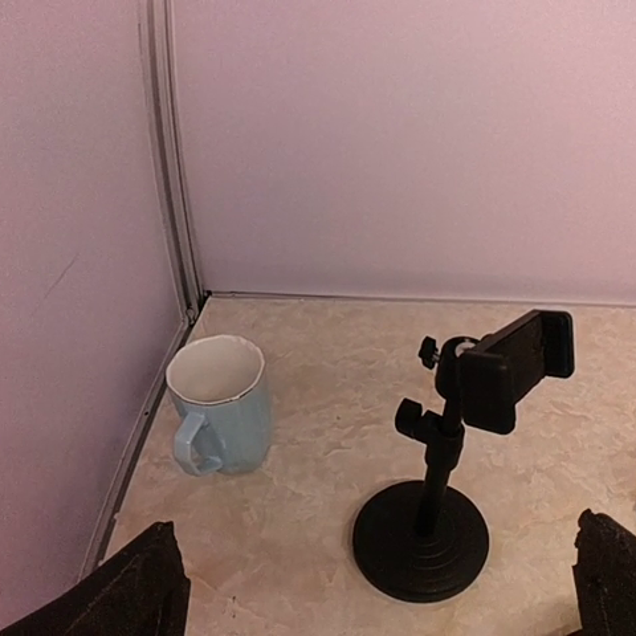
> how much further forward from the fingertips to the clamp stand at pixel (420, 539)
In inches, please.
7
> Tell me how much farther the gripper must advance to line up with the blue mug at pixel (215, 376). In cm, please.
27
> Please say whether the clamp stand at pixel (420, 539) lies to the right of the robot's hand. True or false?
true
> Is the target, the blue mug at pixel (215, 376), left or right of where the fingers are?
left
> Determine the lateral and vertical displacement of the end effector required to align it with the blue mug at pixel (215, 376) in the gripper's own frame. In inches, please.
left: 5 / down: 5
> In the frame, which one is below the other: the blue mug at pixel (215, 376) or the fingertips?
the fingertips
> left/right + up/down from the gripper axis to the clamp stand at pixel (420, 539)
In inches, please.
right: 1 / down: 9
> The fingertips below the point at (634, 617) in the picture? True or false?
false
